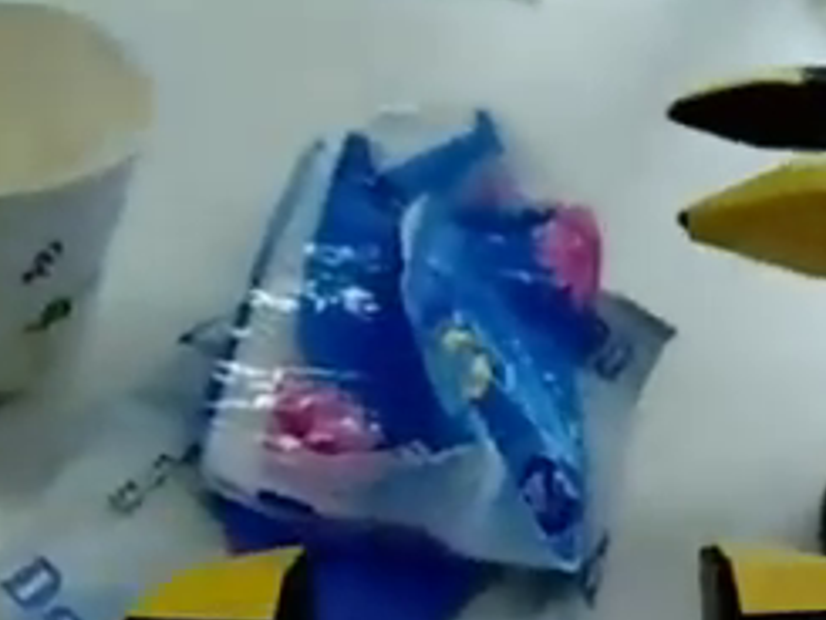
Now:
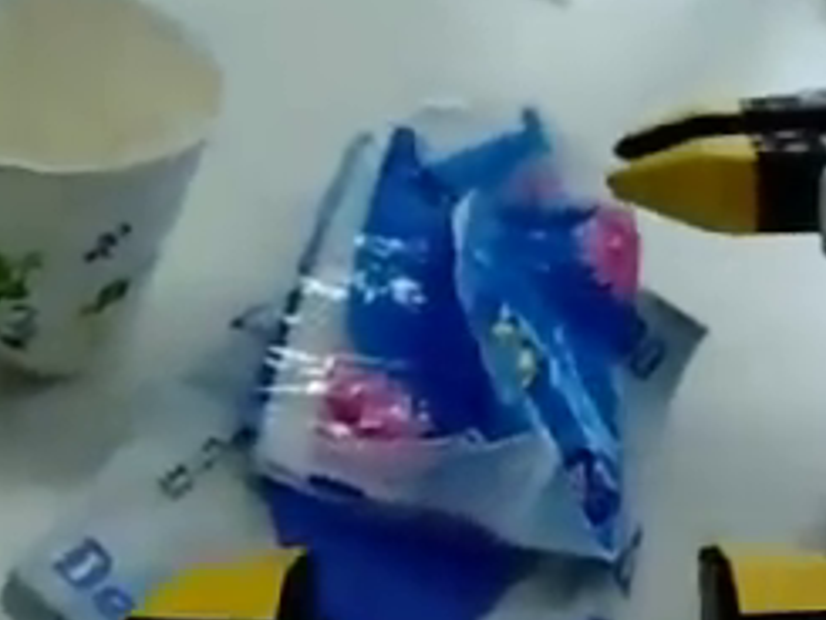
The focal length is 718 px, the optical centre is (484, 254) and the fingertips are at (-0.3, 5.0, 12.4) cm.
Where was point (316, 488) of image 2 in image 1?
[265, 504]
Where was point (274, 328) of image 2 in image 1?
[223, 342]
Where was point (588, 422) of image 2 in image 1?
[547, 429]
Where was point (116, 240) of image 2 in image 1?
[52, 259]
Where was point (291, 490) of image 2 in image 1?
[240, 506]
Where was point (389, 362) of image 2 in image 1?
[341, 373]
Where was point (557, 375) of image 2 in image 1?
[514, 381]
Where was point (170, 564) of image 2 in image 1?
[124, 580]
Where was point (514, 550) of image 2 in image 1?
[468, 563]
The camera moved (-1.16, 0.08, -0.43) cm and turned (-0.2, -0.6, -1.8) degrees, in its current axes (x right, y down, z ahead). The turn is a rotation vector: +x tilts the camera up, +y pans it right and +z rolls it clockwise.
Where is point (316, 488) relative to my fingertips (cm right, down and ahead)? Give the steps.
In image 1: (265, 504)
Lens distortion: too large to triangulate
Depth ~ 15.9 cm
Right of the camera ~ -3.9 cm
Down from the camera ~ 5.5 cm
Offset = (right, down, depth) - fingertips = (-3.9, 5.5, 15.9) - (-0.3, 5.0, 12.4) = (-3.6, 0.5, 3.5) cm
Between the fingers? no
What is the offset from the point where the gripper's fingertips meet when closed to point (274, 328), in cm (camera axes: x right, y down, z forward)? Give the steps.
In image 1: (223, 342)
Lens distortion: too large to triangulate
Depth ~ 18.6 cm
Right of the camera ~ -5.6 cm
Down from the camera ~ 2.0 cm
Offset = (right, down, depth) - fingertips = (-5.6, 2.0, 18.6) - (-0.3, 5.0, 12.4) = (-5.3, -3.0, 6.2) cm
Between the fingers? no
